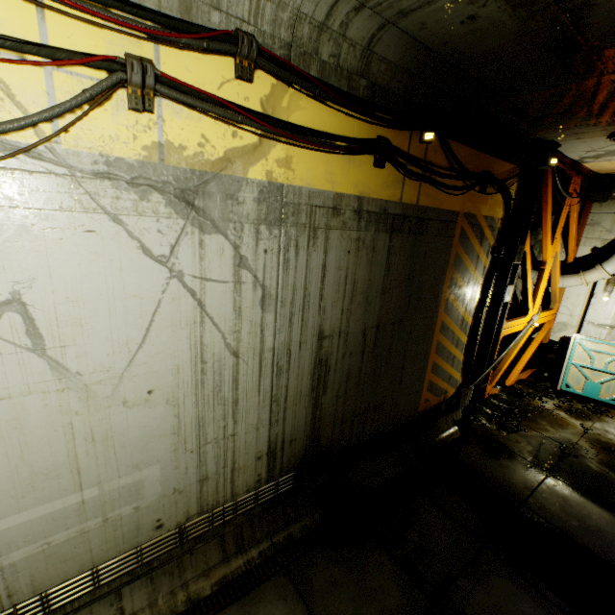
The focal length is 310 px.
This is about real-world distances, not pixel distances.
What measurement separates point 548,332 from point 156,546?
13411mm

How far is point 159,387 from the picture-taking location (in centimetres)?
343

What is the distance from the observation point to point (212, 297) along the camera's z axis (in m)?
3.50

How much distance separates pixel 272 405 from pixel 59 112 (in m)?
3.85

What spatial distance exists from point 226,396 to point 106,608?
9.48 feet

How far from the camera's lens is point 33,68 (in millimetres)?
2244

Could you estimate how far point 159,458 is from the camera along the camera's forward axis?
12.0ft

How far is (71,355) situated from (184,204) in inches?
69.8

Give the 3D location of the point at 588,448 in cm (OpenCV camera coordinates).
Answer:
(714, 358, 782)

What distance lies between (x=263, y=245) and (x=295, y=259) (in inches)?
19.8

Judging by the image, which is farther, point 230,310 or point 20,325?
point 230,310

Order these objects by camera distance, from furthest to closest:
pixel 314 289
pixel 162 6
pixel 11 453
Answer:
pixel 314 289 > pixel 11 453 > pixel 162 6

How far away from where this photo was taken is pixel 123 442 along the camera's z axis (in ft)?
11.0

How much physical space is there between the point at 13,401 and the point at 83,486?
47.6 inches

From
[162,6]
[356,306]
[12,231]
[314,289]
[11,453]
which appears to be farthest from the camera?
[356,306]

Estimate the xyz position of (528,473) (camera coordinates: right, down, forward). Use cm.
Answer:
(489, 367, 682)

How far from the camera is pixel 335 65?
3605 mm

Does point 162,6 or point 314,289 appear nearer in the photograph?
point 162,6

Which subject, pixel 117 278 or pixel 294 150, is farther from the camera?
pixel 294 150

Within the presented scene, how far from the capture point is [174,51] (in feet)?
8.84

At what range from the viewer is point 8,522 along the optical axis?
2.93 m

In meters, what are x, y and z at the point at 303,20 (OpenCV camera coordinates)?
(-0.04, -2.97, 3.18)

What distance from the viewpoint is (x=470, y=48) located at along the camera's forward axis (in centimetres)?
376
